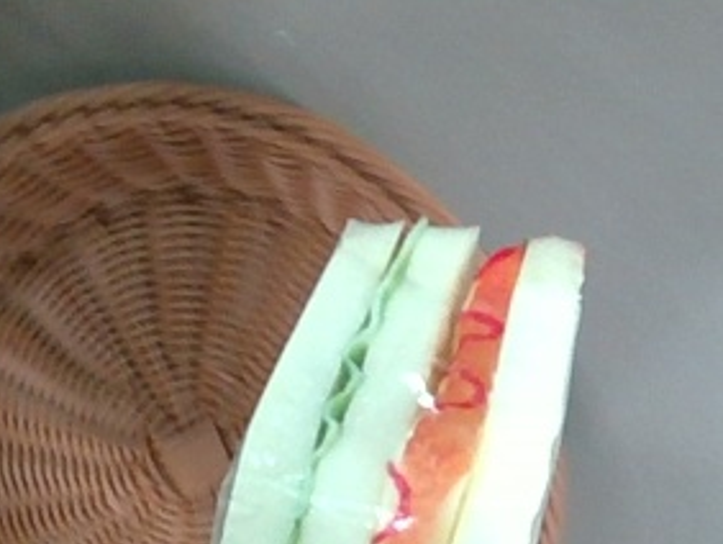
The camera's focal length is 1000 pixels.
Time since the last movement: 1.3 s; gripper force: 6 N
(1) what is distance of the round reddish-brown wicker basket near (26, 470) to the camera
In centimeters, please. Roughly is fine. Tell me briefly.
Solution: From the lens, the round reddish-brown wicker basket near (26, 470) is about 40 centimeters away.
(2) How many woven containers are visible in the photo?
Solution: One woven container
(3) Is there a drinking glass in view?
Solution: No, there is no drinking glass in view.
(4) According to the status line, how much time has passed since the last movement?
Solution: 1.3 seconds
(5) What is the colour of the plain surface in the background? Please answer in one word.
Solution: Grey
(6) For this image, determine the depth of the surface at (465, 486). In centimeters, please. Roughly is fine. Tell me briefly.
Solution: The distance between the lens and the surface at (465, 486) is 14 centimeters.
